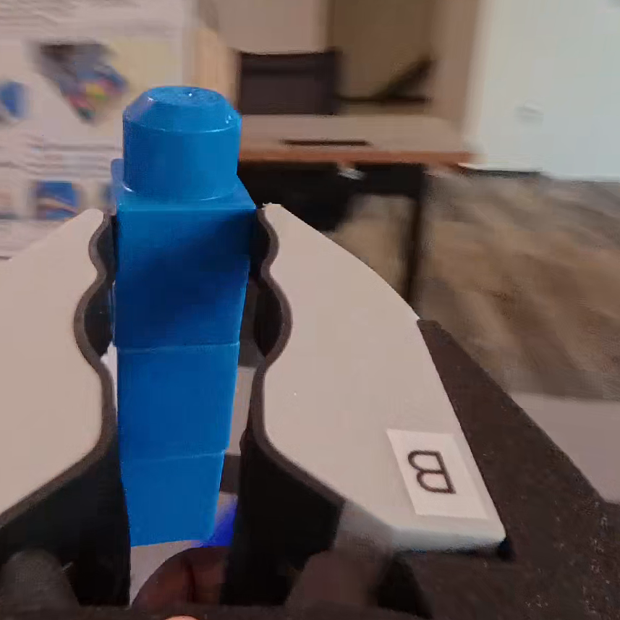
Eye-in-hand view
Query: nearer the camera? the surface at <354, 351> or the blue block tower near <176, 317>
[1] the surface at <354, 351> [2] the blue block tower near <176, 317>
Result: [1]
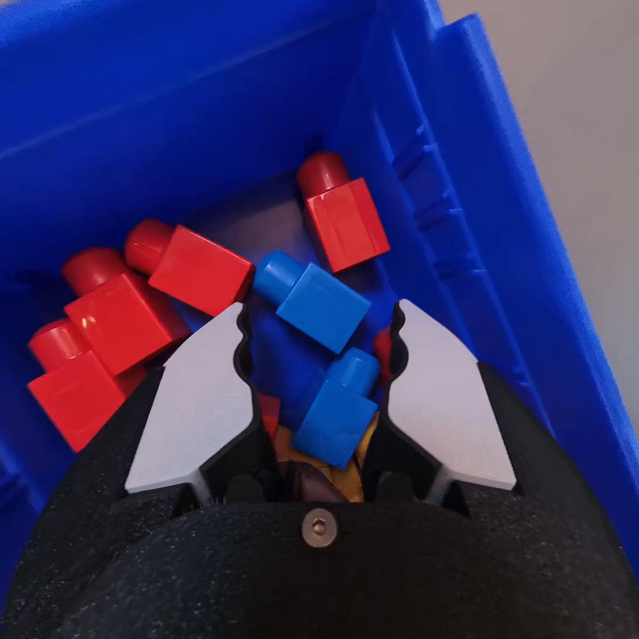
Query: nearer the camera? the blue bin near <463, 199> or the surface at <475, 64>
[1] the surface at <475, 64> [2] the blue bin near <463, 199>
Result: [1]
